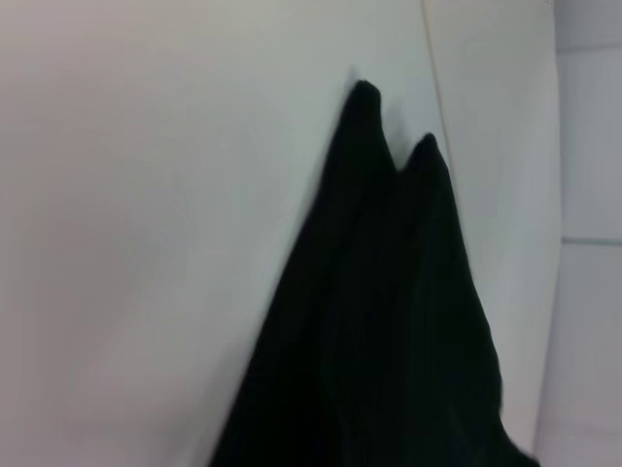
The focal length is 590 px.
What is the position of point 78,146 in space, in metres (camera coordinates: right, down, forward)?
(-0.047, -0.019, 0.125)

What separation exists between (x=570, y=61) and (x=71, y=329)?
0.989 m

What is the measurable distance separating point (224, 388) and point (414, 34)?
0.225 meters

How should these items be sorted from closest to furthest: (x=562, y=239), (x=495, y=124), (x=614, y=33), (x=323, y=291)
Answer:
1. (x=323, y=291)
2. (x=495, y=124)
3. (x=614, y=33)
4. (x=562, y=239)

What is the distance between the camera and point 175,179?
0.504 feet

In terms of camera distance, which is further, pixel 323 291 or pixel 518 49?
pixel 518 49

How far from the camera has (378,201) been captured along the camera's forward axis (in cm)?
27.0

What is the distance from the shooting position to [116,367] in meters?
0.139

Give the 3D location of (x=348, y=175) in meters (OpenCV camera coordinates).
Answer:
(0.018, -0.025, 0.243)

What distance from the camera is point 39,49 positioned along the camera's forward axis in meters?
0.116

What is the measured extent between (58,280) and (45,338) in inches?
0.47

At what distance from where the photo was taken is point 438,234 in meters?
0.311

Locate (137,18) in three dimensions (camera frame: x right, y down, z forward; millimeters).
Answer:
(-39, -51, 138)

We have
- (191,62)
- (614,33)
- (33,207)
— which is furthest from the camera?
(614,33)

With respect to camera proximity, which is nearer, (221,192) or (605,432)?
(221,192)

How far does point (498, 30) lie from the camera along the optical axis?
509 mm

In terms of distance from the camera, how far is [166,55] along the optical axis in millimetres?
148

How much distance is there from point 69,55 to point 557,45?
38.07 inches

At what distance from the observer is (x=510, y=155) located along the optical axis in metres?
0.592

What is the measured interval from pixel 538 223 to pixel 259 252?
0.702 meters

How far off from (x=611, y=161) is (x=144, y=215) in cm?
104.7

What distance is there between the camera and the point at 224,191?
17.3 centimetres
